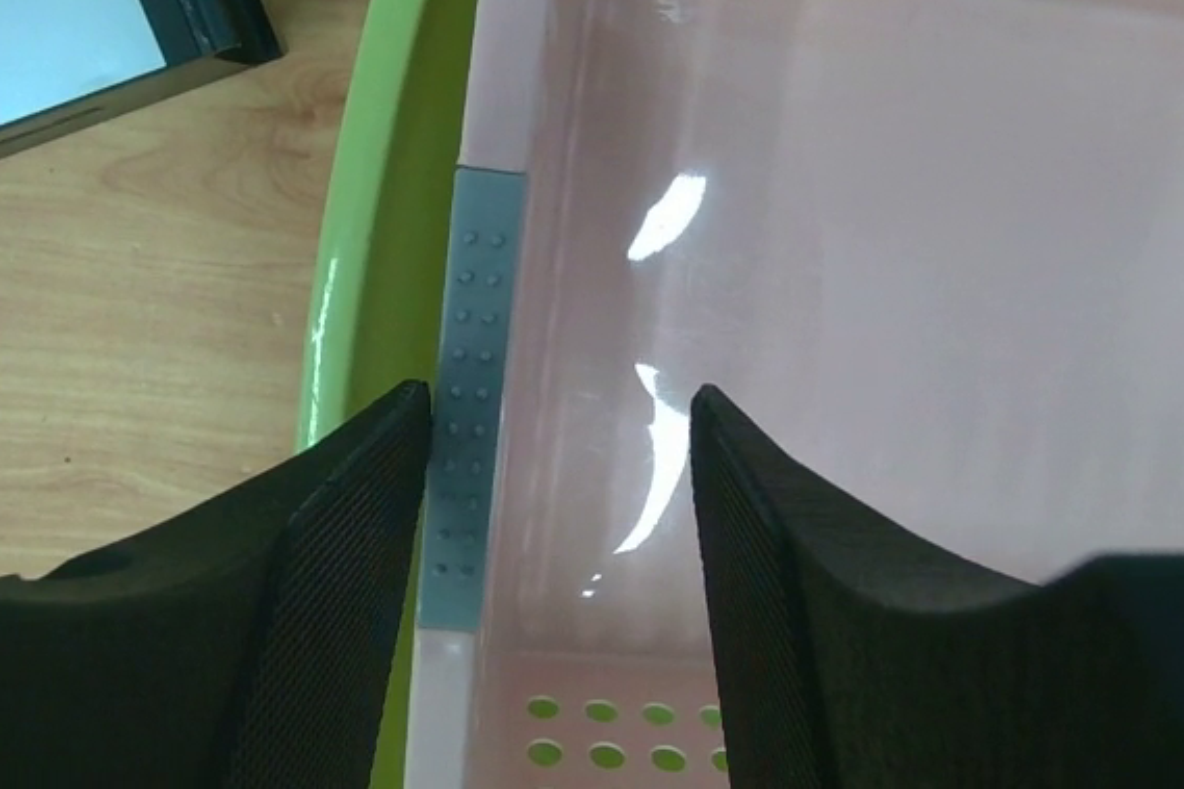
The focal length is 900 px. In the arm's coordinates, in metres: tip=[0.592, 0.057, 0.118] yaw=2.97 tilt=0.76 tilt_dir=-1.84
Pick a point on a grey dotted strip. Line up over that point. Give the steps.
Grey dotted strip: pixel (487, 190)
Going straight down, the gripper lands at: (543, 327)
Error right in the picture: about -0.011 m
Error up in the picture: about 0.035 m
Picture right, in the arm's axes = (cos(yaw), sin(yaw)) = (cos(2.97), sin(2.97)) = (-0.985, 0.171)
Picture up, in the arm's axes = (-sin(yaw), cos(yaw)) = (-0.171, -0.985)
Move = error right * picture right + error up * picture up = -0.011 * (-0.985, 0.171) + 0.035 * (-0.171, -0.985) = (0.005, -0.036) m
New position = tip + move = (0.592, 0.057) + (0.005, -0.036) = (0.597, 0.021) m
Distance to move = sqrt(0.005^2 + (-0.036)^2) = 0.036 m
Lined up before the move (within 0.02 m)? 0.036 >= 0.02, so no
